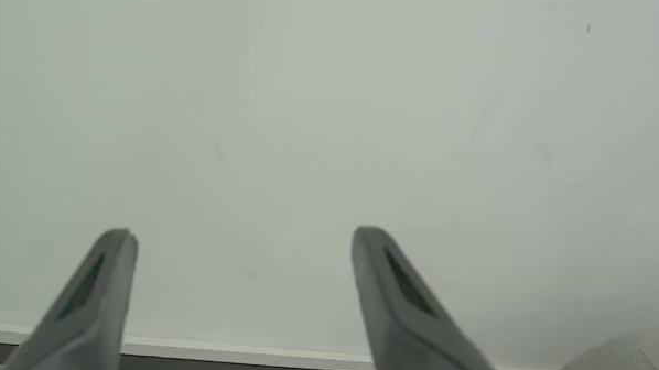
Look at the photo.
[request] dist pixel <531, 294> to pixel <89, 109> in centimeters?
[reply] 68.4 centimeters
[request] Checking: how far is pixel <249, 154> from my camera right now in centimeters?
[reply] 63.8 centimeters
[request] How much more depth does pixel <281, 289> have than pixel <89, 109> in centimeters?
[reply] 17.4 centimeters
